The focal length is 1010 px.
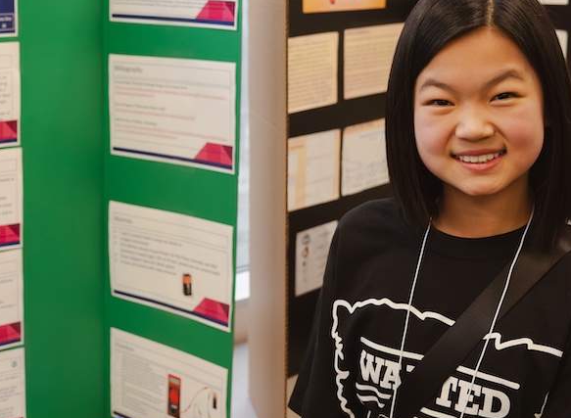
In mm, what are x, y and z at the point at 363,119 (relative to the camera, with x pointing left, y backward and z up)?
(-161, -2082, 183)

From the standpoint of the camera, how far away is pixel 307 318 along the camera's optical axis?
2.02 meters

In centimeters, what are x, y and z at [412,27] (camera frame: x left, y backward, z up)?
(-15, -122, 22)

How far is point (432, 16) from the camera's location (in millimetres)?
1193

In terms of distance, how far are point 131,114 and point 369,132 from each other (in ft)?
1.68

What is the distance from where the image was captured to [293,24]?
1.83 m

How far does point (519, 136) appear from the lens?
116cm

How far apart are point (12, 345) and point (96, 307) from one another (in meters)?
0.18

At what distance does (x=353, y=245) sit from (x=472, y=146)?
0.78 feet

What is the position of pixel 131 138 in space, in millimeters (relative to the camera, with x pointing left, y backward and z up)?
(285, -1888, 131)

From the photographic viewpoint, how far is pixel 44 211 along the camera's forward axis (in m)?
1.90

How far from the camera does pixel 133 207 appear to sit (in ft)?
6.28

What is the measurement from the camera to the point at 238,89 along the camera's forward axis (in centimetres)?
170

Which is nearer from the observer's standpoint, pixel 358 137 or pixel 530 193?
pixel 530 193

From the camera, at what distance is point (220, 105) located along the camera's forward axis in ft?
5.68

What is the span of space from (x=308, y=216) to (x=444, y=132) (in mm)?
811

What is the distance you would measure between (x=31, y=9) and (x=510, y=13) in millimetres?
969

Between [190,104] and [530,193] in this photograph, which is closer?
[530,193]

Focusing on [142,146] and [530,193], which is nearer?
[530,193]

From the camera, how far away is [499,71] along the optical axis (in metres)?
1.15

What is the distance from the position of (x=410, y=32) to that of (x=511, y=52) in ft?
0.42
